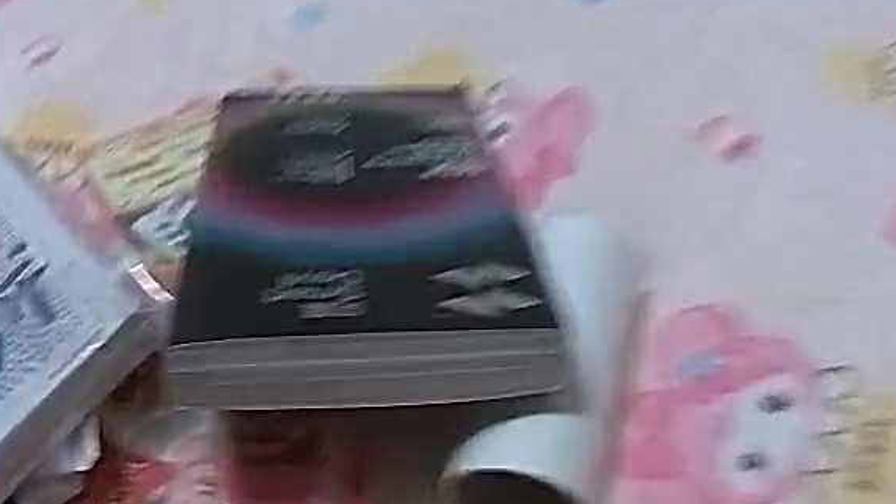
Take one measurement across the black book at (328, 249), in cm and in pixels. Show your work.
Actual span ≈ 10.1 cm
Edge pixels: (185, 254), (530, 243)
Span in pixels = √((530 - 185)² + (254 - 243)²) = 345 px
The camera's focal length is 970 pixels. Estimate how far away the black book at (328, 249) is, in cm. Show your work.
Distance = focal length · actual span / span in pixels = 970 · 10.1 / 345 = 28.4 cm
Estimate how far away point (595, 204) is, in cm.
35.0
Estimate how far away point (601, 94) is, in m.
0.39
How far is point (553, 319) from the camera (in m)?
0.25
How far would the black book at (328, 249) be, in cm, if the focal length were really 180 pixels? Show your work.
Distance = focal length · actual span / span in pixels = 180 · 10.1 / 345 = 5.3 cm
